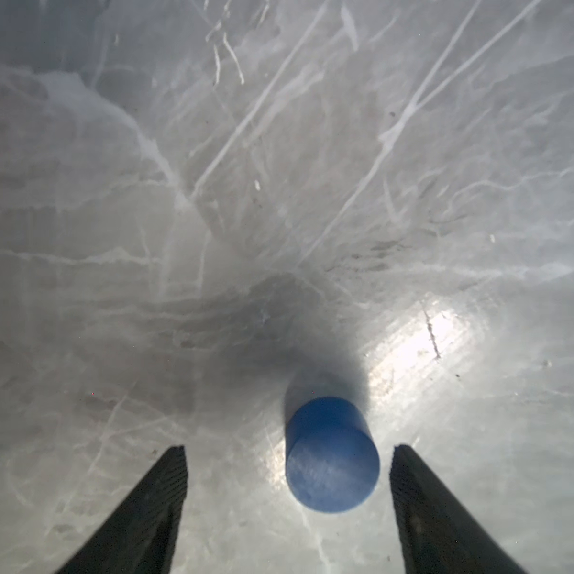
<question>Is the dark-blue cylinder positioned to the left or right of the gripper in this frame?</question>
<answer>right</answer>
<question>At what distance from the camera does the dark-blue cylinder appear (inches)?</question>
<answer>~3.9 in</answer>
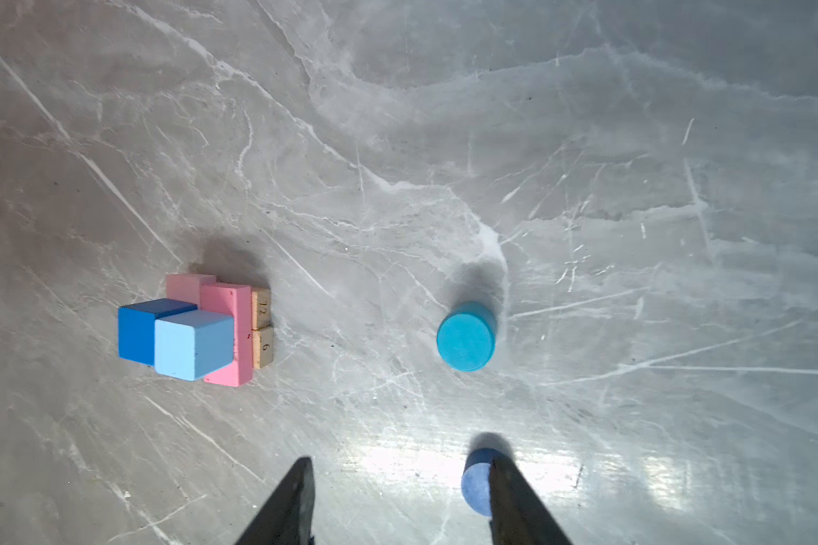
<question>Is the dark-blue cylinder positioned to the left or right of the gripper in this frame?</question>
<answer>right</answer>
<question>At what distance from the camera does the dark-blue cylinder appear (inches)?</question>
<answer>~8.1 in</answer>
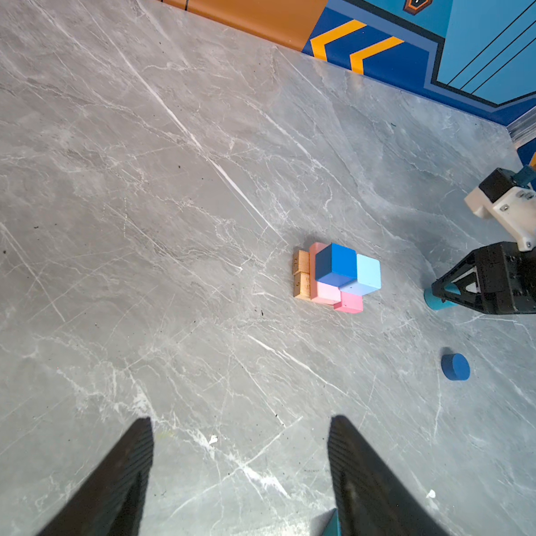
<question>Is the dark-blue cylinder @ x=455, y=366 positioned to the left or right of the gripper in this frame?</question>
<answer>right</answer>
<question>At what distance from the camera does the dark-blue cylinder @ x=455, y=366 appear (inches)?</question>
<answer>~14.6 in</answer>
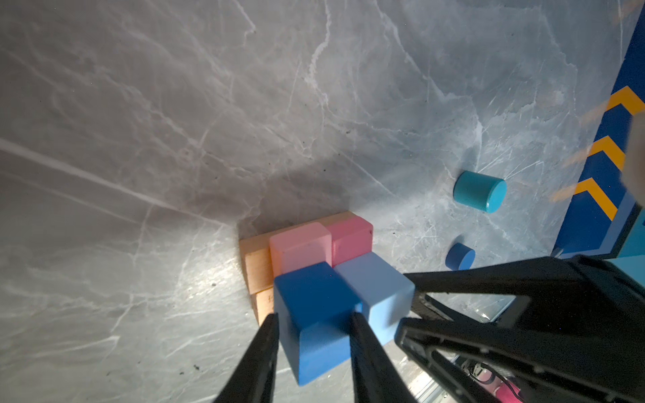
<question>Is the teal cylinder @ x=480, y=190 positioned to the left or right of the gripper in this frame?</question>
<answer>right</answer>
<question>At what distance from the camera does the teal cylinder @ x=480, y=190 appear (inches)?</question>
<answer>~7.8 in</answer>
